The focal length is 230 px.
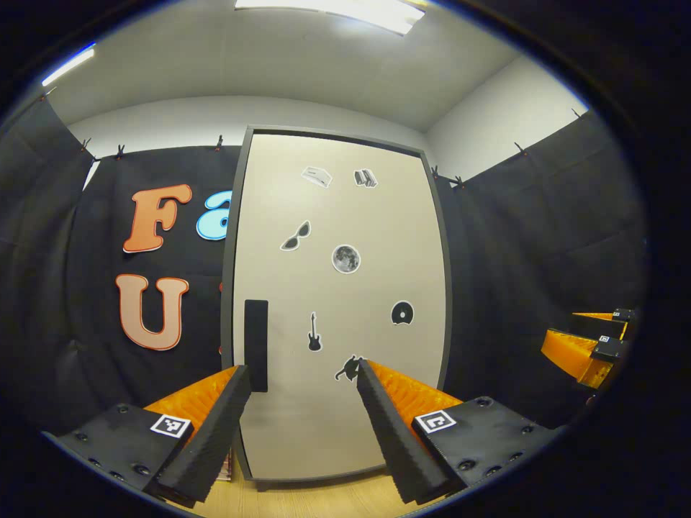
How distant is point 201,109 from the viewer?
117.7 cm

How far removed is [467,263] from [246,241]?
3.614 feet

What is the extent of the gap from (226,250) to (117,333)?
753mm

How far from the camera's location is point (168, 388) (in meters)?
0.522

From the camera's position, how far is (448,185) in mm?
1177

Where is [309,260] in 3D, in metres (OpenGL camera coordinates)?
(-0.052, -0.003, -0.325)

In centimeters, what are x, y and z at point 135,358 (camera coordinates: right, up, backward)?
(-73.8, -42.9, -49.7)

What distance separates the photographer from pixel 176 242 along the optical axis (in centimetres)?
65.1

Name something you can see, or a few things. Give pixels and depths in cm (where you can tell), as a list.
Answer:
- dark vertical handle (255,344): 25.3 cm
- cabinet (336,301): 32.4 cm
- wooden table (307,501)

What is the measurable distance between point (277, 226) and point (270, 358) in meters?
0.215

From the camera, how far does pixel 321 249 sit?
0.335 m

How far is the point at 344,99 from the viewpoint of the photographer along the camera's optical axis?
1.675m

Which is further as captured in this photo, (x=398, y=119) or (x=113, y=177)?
(x=398, y=119)

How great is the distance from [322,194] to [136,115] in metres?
2.085

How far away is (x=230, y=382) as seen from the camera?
4.21 inches

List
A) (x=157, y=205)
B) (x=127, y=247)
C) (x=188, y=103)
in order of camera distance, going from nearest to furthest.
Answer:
(x=127, y=247)
(x=157, y=205)
(x=188, y=103)

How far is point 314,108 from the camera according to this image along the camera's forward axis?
161.3 centimetres
